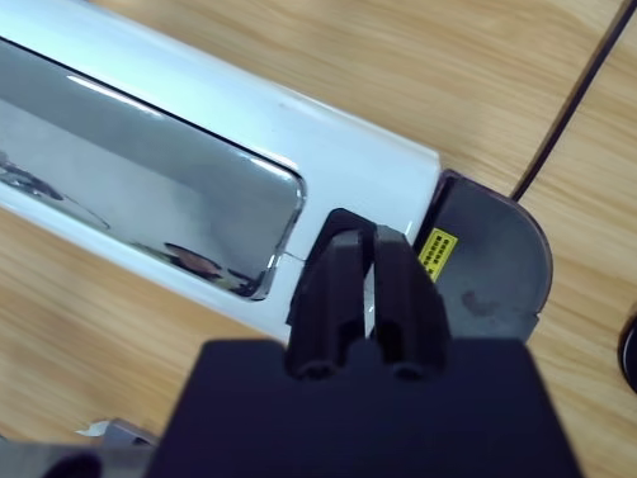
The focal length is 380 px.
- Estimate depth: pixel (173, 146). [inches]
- The camera is separated from pixel (173, 146) by 5.4 inches.
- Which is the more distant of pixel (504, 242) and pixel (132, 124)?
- In terms of distance to the camera, between pixel (504, 242) and pixel (132, 124) the larger belongs to pixel (504, 242).
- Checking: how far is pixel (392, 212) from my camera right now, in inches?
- The camera sees pixel (392, 212) at a depth of 5.0 inches.
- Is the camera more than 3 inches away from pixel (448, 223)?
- Yes.
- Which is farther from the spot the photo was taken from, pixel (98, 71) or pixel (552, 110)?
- Of the pair pixel (98, 71) and pixel (552, 110), the one farther out is pixel (552, 110).
